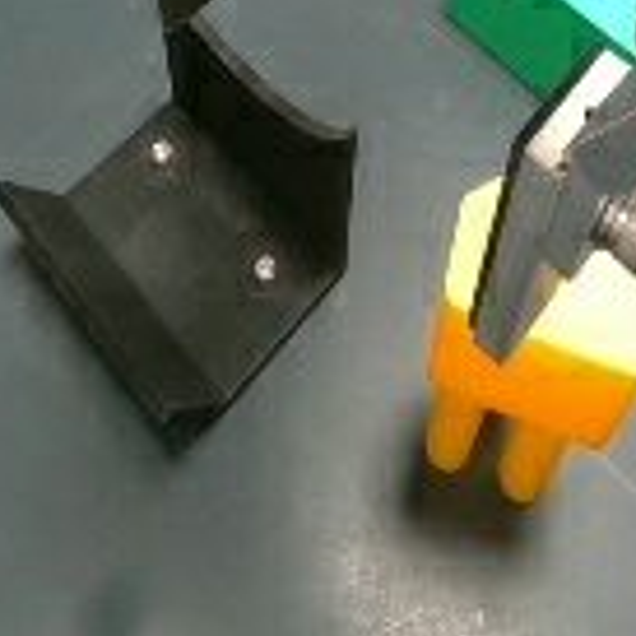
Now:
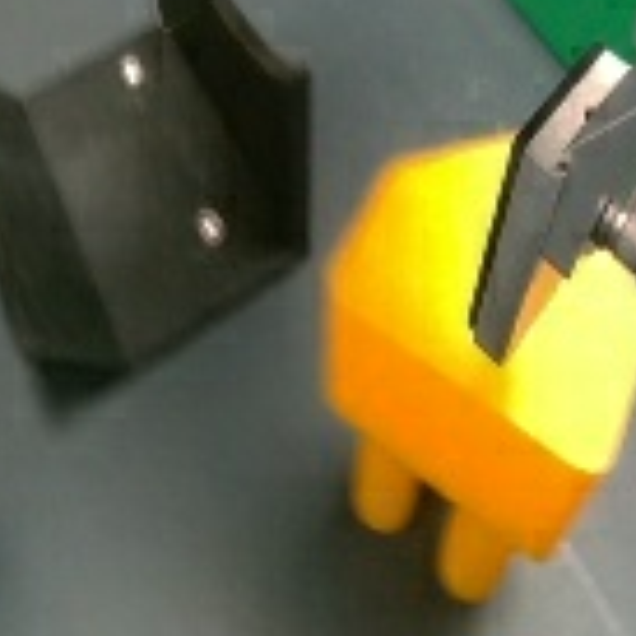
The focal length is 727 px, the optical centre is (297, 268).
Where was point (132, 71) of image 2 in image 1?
[159, 148]
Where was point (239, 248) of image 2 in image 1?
[289, 281]
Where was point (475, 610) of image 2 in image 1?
[534, 506]
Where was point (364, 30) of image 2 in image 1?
[341, 70]
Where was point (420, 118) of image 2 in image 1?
[404, 135]
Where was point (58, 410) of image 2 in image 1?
[173, 454]
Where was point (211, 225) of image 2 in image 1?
[263, 268]
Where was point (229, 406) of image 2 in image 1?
[312, 409]
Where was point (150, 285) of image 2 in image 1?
[225, 329]
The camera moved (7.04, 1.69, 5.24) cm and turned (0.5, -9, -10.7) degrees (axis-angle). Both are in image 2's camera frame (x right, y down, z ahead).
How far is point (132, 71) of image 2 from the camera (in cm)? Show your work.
Match in image 1: (159, 148)
Lens distortion: small, but non-square pixels can throw off triangulation
Depth by eye: about 31.4 cm
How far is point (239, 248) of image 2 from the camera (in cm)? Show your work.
Match in image 1: (289, 281)
Lens distortion: small
Corrected for the turn = (289, 281) rotated by (-0.5, 9, 10.7) degrees = (400, 296)
Parallax in x = 400 - 239 = 161 px
Pixels from centre = 400 - 297 = 103 px
Depth = (focal length * move right - pixels from centre * move ahead) / parallax = (727 * 7.04 - 103 * 5.24) / 161 = (5118.08 - 539.72) / 161 = 4578.36 / 161 = 28.4 cm
